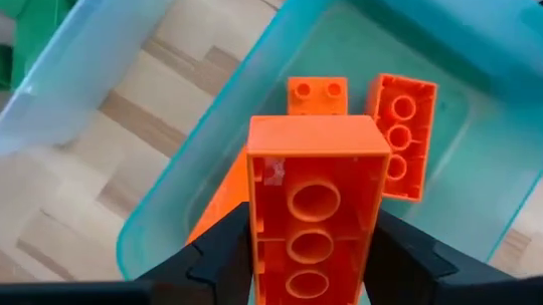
Looking at point (78, 129) and the red block at (317, 223), what sits nearer the lens is the red block at (317, 223).
The distance separating the red block at (317, 223) and point (119, 55) is roughly six inches.
Measured in 3D, the distance from point (78, 129) to point (523, 141) is nine inches.
The camera is separated from point (260, 241) by three inches.
The real-world distance between point (286, 164) and point (260, 241) is approximately one inch.
Along the camera's viewing axis, point (286, 164) is three inches out.
